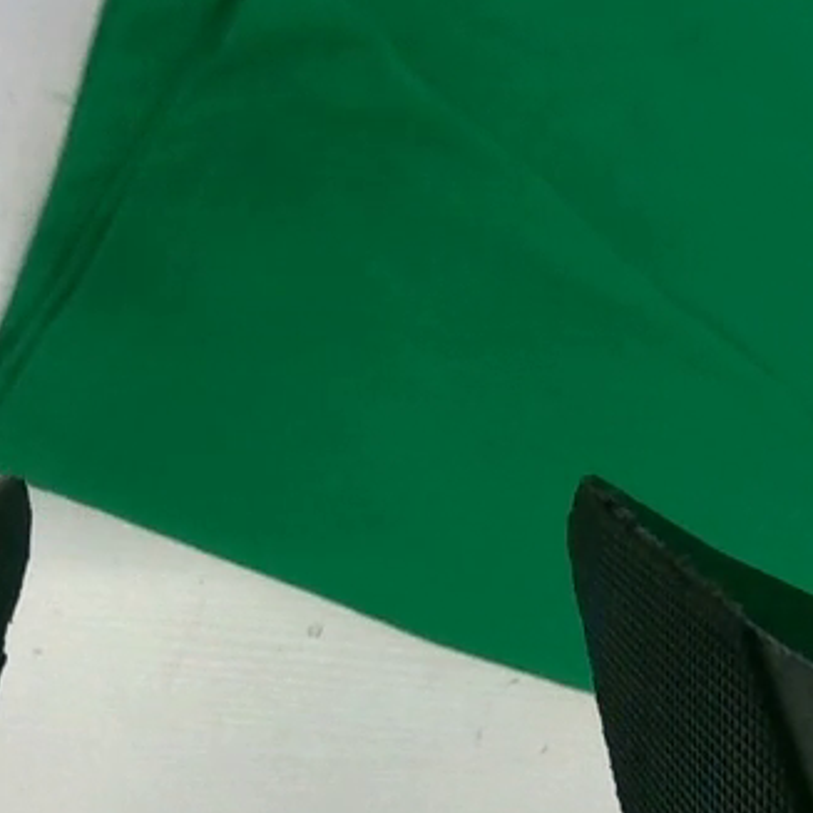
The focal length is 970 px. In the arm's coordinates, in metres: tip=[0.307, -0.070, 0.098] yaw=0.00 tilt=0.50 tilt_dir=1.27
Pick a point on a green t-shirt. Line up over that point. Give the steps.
Green t-shirt: pixel (525, 205)
Going straight down, the gripper lands at: (243, 361)
Gap right in the picture ≈ 0.065 m
Gap up in the picture ≈ 0.035 m
Picture right, in the arm's axes = (cos(yaw), sin(yaw)) = (cos(0.00), sin(0.00)) = (1.000, 0.000)
Picture up, in the arm's axes = (-sin(yaw), cos(yaw)) = (0.000, 1.000)
Move = gap right × picture right + gap up × picture up = 0.065 × (1.000, 0.000) + 0.035 × (0.000, 1.000) = (0.065, 0.035) m
New position = tip + move = (0.307, -0.070) + (0.065, 0.035) = (0.372, -0.035) m
Length of the move = √(0.065² + 0.035²) = 0.074 m
Lined up before moving (within 0.02 m)? 0.074 ≥ 0.02, so no
